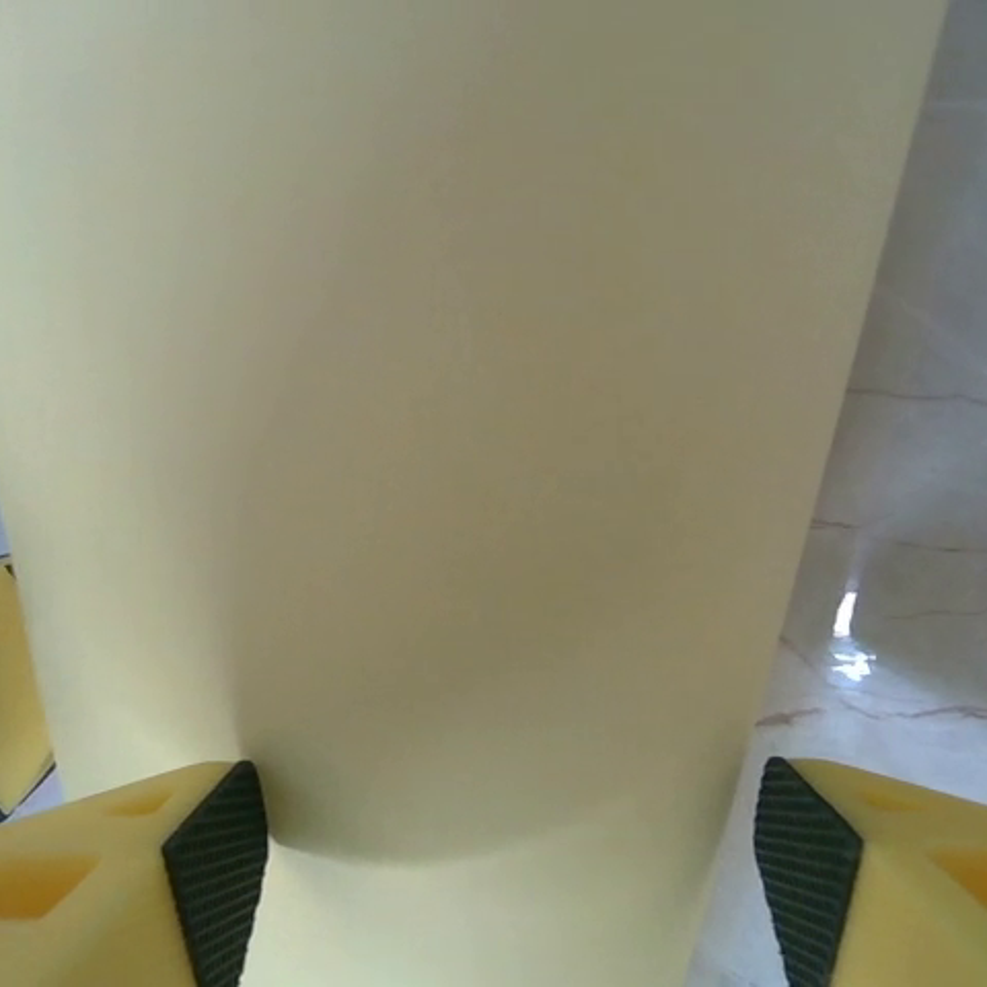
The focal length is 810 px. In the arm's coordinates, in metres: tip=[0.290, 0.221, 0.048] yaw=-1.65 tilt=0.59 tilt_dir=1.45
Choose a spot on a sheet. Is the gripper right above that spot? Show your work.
Sheet: at (426, 412)
Where the gripper would land: (509, 801)
Error right in the image ≈ -0.007 m
Error up in the image ≈ 0.047 m
Image right, in the arm's axes = (cos(yaw), sin(yaw)) = (cos(-1.65), sin(-1.65)) = (-0.079, -0.997)
Image up, in the arm's axes = (-sin(yaw), cos(yaw)) = (0.997, -0.079)
Move = error right × image right + error up × image up = -0.007 × (-0.079, -0.997) + 0.047 × (0.997, -0.079) = (0.047, 0.003) m
Target = tip + move = (0.290, 0.221) + (0.047, 0.003) = (0.337, 0.224) m
Distance to move = √(0.047² + 0.003²) = 0.047 m
Lined up (within 0.02 m)? 0.047 ≥ 0.02, so no
